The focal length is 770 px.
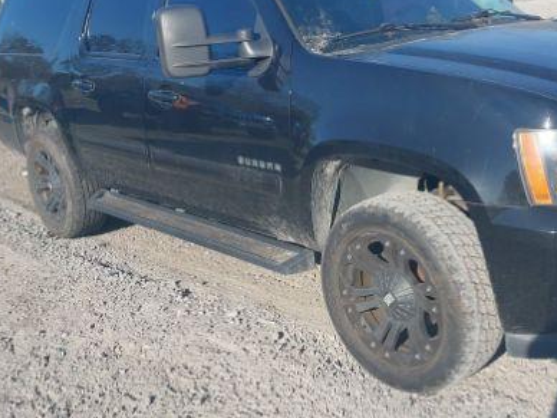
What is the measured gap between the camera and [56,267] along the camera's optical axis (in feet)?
17.2

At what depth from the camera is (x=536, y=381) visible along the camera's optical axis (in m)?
3.30

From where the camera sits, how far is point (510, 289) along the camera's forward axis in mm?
2849

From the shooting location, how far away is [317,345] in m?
3.83

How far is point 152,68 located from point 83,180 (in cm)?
139

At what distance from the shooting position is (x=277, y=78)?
3.61 meters

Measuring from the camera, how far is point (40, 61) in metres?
5.48

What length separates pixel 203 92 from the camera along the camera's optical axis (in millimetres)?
3979

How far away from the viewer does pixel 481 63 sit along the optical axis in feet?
10.1

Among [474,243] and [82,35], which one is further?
[82,35]

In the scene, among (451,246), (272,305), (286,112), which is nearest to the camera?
(451,246)

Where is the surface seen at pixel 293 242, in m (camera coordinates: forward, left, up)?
(3.91, -0.08, -0.17)

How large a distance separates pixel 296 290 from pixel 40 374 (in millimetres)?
1464

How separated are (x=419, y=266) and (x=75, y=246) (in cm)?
326

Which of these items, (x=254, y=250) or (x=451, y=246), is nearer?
(x=451, y=246)

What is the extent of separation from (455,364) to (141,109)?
2389mm

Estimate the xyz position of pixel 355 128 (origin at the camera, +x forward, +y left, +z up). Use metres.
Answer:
(3.24, -0.33, 0.34)

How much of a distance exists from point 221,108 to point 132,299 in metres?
1.37

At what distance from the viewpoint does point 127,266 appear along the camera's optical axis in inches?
203

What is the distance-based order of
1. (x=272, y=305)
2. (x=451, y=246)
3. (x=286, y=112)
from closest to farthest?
(x=451, y=246) < (x=286, y=112) < (x=272, y=305)

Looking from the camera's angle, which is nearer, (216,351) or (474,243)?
(474,243)

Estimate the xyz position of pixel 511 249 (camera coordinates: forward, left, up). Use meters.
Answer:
(2.79, -0.86, -0.15)

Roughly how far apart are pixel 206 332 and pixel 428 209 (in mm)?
1555
